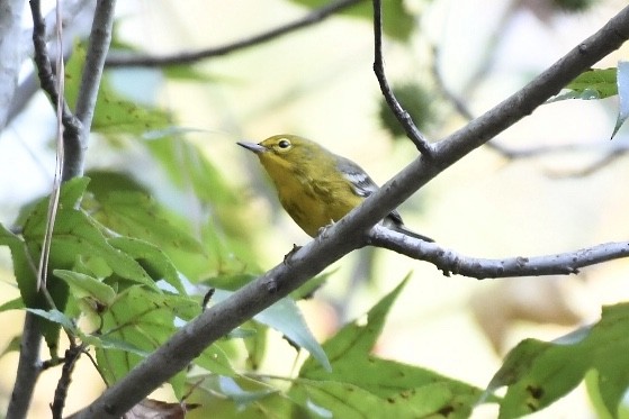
> Set the gripper width for the small yellow bird located at (x=316, y=182): how wide is it in mm?
about 48 mm
